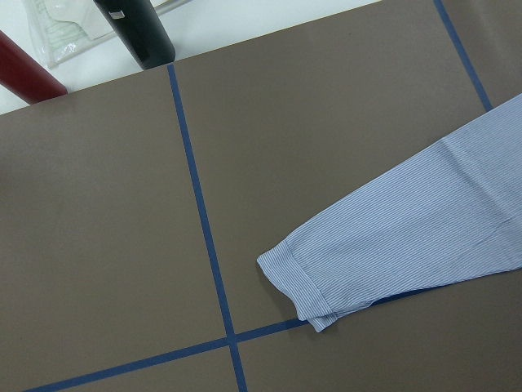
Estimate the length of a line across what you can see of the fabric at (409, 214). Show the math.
Actual size ≈ 15.3 cm
Opposite edges: (386, 172), (449, 283)
Apparent size = √((449 - 386)² + (283 - 172)²) = 128 px
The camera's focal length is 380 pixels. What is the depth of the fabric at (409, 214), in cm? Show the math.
Distance from the camera = focal length · actual size / apparent size = 380 · 15.3 / 128 = 45.4 cm
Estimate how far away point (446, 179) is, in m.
0.482
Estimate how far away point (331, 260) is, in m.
0.473
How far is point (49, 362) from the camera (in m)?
0.476
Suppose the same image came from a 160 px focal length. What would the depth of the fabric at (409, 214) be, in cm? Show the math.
Distance from the camera = focal length · actual size / apparent size = 160 · 15.3 / 128 = 19.1 cm
